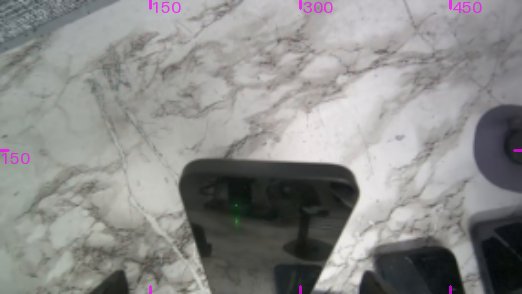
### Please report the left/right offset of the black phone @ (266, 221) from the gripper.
I'd say 1.2 cm to the right.

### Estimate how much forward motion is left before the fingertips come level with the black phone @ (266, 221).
Estimated 1.4 cm.

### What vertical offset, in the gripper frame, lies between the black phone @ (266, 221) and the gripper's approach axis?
Estimate: 1.7 cm up.

